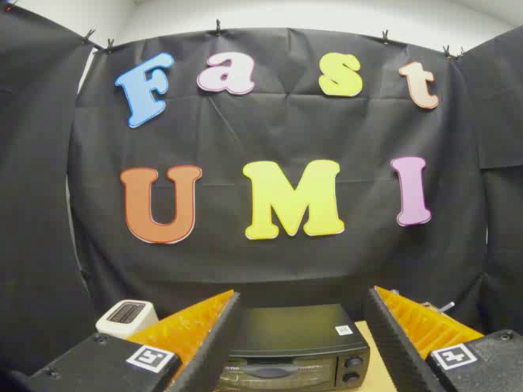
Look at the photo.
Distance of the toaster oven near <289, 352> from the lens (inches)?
Roughly 15.7 inches from the viewpoint.

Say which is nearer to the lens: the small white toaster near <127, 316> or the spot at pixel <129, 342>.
Closer: the spot at pixel <129, 342>

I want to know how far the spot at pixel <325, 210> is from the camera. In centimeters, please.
The spot at pixel <325, 210> sits about 87.2 centimeters away.

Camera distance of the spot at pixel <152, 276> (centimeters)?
Its depth is about 82.6 centimeters.

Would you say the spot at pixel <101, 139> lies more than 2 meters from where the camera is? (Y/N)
N

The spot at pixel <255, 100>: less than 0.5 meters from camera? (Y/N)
N

